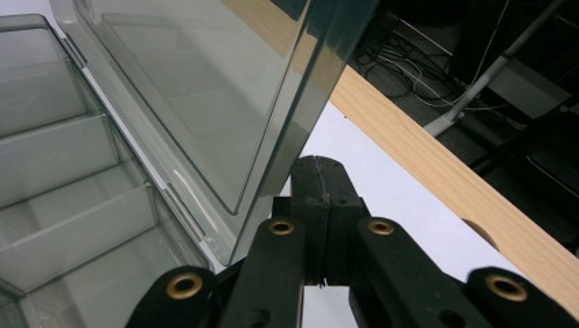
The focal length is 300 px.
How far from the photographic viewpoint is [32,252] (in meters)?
0.113

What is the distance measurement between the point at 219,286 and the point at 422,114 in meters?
1.603

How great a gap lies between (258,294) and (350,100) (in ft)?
0.957

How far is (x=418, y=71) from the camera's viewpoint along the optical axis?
1.743m

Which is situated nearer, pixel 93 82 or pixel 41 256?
pixel 41 256

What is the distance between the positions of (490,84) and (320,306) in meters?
1.499

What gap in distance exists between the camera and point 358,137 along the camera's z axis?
0.254 m

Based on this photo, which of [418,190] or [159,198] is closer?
[159,198]

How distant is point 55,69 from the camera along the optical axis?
16.4 centimetres

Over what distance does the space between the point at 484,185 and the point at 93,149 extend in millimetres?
330

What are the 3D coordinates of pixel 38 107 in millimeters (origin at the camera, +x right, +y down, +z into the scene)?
(-147, -33, 173)

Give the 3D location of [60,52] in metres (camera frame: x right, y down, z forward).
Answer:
(-0.151, -0.073, 0.194)

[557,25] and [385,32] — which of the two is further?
[385,32]

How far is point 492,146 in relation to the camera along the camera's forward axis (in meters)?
1.484

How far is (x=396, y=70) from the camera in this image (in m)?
1.683

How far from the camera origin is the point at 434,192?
0.270 m

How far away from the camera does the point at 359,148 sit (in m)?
0.246

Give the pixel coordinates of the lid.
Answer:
(205, 88)
